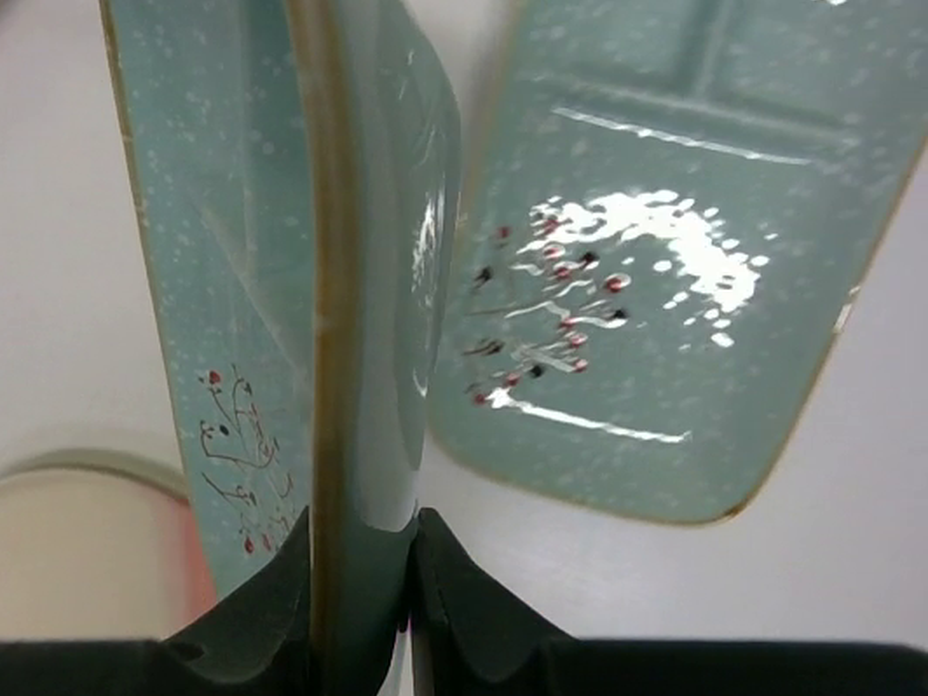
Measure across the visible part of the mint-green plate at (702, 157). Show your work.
Real size ≈ 14.3 cm
Edges: (482, 167), (857, 284)
Size in the image = sqrt((857 - 482)^2 + (284 - 167)^2) = 393 px
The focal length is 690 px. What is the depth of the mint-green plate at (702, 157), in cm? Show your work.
Distance from the camera = focal length * real size / size in the image = 690 * 14.3 / 393 = 25.1 cm
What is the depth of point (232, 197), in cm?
15.7
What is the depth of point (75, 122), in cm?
28.3
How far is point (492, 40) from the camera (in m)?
0.246
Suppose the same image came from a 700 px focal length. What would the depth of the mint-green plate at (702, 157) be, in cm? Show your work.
Distance from the camera = focal length * real size / size in the image = 700 * 14.3 / 393 = 25.5 cm
